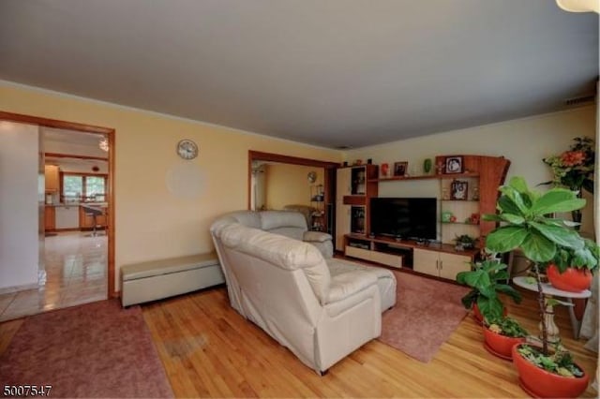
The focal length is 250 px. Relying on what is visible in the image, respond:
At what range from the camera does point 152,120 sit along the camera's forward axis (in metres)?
3.32

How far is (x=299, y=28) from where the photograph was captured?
5.39 feet

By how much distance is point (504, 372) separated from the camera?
181cm

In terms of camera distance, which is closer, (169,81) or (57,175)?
(169,81)

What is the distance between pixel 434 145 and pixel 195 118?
12.7 feet

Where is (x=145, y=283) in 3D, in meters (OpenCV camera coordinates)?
(-1.74, 0.94, 2.84)

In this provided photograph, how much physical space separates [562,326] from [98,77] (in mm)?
4995

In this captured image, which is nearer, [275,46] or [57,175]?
[275,46]

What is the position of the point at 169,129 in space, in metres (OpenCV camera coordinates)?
(-1.79, -0.95, 3.46)

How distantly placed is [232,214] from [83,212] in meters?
7.33

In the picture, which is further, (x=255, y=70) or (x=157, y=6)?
(x=255, y=70)

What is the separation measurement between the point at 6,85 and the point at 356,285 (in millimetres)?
3813

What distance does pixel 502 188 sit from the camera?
169 cm

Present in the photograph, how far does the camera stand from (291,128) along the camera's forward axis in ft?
13.3

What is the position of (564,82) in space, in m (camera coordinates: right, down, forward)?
(2.51, -1.11, 2.39)

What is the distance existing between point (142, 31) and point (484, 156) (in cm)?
420

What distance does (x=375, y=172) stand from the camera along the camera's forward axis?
5.08m

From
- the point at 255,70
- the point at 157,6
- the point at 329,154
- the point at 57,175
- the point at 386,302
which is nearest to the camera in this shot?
the point at 157,6

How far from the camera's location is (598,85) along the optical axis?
7.29 ft

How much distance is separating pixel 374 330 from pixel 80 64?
3.33 m

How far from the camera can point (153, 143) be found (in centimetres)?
333

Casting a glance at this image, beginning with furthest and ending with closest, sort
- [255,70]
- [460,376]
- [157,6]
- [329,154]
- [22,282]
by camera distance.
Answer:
[329,154] > [22,282] > [255,70] > [460,376] > [157,6]

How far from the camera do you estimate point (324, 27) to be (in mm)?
1630
